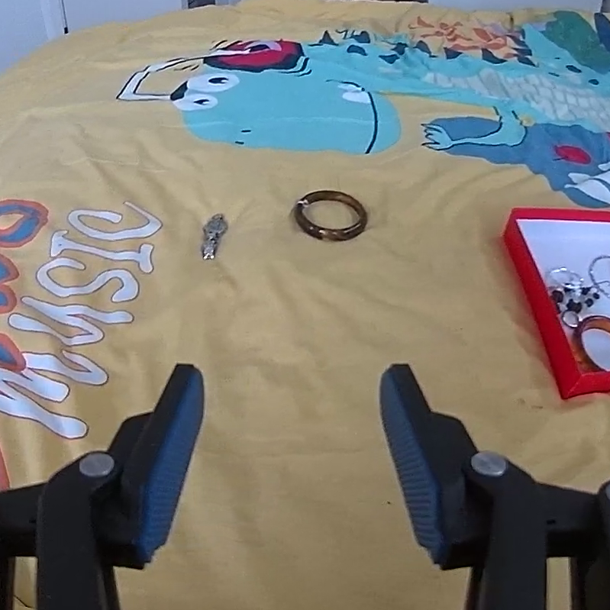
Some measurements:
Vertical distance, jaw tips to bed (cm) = 19.1
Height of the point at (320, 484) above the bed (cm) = 0.0
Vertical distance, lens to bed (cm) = 30.4
